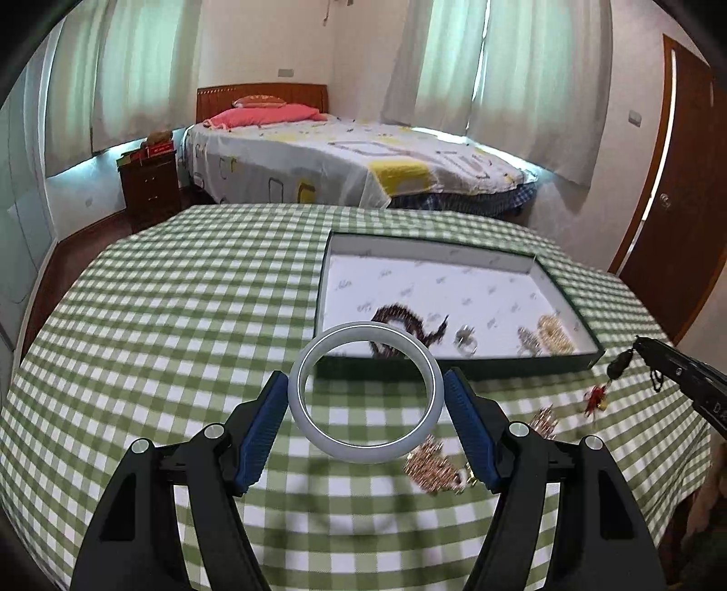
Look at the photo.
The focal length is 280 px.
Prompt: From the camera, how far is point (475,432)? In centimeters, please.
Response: Close to 7.9 centimeters.

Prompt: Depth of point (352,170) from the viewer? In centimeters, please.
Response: Roughly 60.0 centimeters.

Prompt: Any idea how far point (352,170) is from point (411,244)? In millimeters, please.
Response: ~334 millimeters

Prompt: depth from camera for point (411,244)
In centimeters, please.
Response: Close to 37.7 centimeters.

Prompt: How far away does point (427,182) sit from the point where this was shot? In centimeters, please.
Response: I'd say 70.8 centimeters.

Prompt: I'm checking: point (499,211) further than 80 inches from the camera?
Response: no

